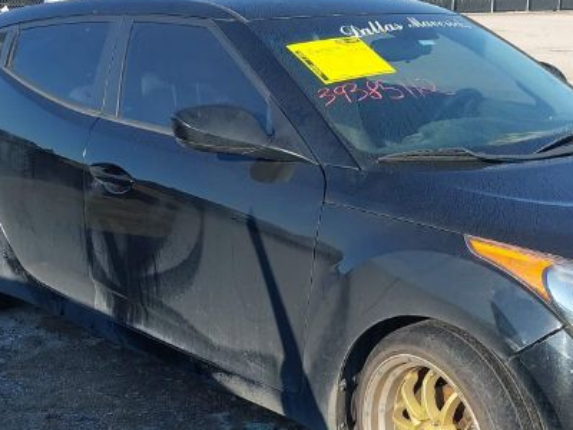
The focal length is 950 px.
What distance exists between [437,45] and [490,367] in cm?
171

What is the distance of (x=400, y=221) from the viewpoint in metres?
2.81

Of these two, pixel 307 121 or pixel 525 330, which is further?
pixel 307 121

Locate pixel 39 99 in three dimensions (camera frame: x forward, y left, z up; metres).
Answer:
(4.23, 1.04, 0.49)

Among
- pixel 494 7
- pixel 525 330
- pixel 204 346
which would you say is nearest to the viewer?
pixel 525 330

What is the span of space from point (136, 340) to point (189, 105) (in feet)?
3.10

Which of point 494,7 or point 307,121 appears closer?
point 307,121

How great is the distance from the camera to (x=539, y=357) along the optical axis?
7.91 feet

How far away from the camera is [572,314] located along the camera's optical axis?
2.40 metres

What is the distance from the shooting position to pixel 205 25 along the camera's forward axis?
11.9 feet

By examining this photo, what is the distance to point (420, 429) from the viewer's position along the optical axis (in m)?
2.86

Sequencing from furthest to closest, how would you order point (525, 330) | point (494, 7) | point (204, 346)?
point (494, 7), point (204, 346), point (525, 330)

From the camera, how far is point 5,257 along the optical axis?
4475 millimetres

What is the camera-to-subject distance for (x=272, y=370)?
127 inches

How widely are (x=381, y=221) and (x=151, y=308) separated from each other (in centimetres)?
119

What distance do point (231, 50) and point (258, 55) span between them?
128 millimetres

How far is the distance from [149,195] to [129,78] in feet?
1.85

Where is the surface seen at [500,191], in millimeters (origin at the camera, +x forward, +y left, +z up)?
(2848, -650, 73)

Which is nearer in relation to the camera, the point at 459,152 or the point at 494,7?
the point at 459,152

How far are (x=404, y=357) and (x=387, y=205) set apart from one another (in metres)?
0.46

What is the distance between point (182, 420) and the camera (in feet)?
12.4

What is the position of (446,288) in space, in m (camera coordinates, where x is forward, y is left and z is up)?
(2.61, -0.44, -0.20)

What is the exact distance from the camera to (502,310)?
249 cm
